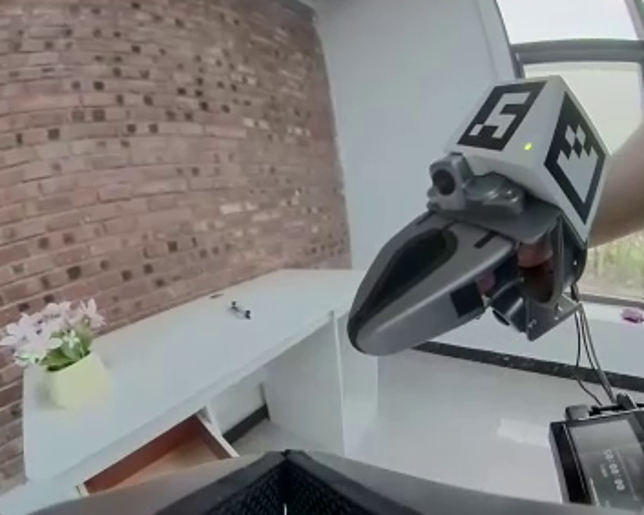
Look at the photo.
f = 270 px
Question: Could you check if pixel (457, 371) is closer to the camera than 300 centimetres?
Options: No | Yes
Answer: Yes

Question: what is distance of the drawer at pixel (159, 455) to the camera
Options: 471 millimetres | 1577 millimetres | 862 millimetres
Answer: 471 millimetres

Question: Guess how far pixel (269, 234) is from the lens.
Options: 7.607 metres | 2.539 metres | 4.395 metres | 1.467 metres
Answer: 1.467 metres

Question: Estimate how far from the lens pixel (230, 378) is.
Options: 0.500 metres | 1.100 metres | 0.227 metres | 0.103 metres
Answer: 0.500 metres

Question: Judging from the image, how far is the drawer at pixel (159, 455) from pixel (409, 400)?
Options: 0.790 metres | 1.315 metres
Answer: 1.315 metres

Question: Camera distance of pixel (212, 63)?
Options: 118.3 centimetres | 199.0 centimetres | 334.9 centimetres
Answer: 118.3 centimetres

